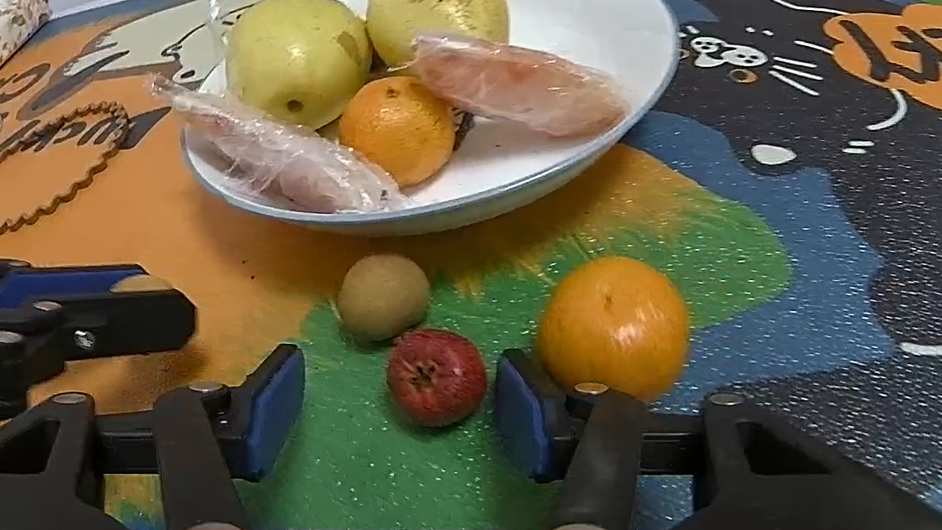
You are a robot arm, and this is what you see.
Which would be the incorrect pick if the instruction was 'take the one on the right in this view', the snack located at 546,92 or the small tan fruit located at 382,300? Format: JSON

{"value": "the small tan fruit"}

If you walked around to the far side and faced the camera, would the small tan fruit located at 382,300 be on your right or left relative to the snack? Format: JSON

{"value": "right"}

